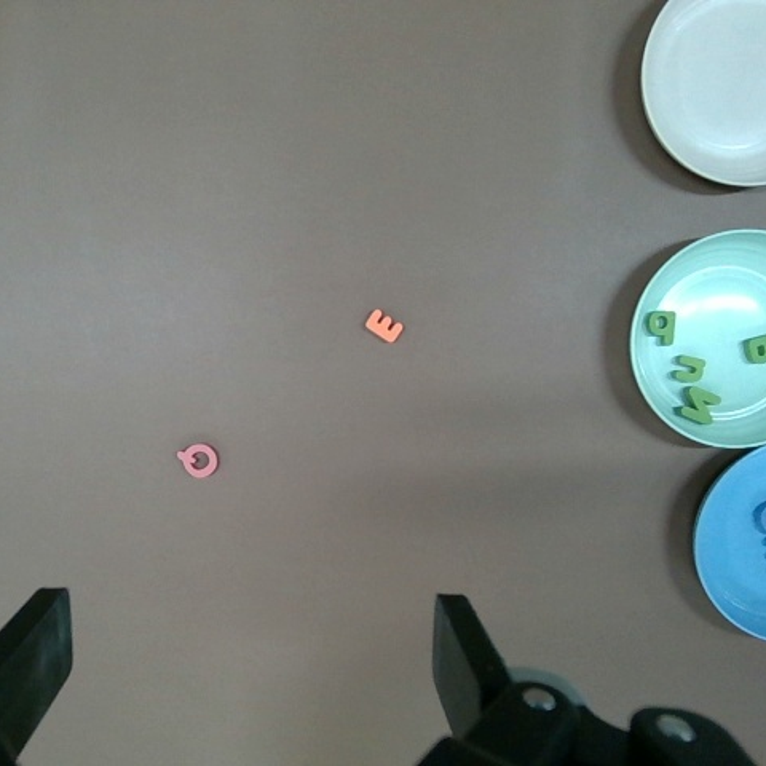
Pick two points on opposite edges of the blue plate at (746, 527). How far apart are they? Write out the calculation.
Actual size ~ 16.8 cm
Edges: (746, 455), (746, 631)
Size in pixels = 631 - 455 = 176 px
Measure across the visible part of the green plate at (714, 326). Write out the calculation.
Actual size ~ 19.1 cm
Edges: (714, 235), (714, 446)
Size in pixels = 446 - 235 = 211 px
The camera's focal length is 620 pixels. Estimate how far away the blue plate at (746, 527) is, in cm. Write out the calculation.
Distance = focal length * actual size / size in pixels = 620 * 16.8 / 176 = 59.2 cm
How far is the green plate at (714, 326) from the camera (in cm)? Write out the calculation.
Distance = focal length * actual size / size in pixels = 620 * 19.1 / 211 = 56.1 cm
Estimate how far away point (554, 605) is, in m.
0.602
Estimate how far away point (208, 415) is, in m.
0.596
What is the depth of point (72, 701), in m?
0.622
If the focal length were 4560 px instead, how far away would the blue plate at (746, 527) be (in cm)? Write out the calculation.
Distance = focal length * actual size / size in pixels = 4560 * 16.8 / 176 = 435.3 cm
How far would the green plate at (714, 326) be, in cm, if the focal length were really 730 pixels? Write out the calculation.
Distance = focal length * actual size / size in pixels = 730 * 19.1 / 211 = 66.1 cm
